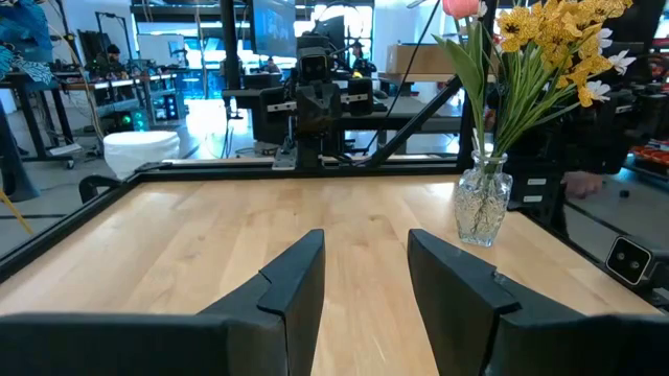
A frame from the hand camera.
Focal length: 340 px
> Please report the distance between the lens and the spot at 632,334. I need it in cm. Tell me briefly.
4cm from the camera.
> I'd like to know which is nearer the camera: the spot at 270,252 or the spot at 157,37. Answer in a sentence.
The spot at 270,252 is closer.
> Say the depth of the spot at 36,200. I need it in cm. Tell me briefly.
Looks like 286cm.
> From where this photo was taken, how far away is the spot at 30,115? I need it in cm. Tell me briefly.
About 347cm.
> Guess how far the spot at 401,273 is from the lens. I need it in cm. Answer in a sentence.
It's 42cm away.
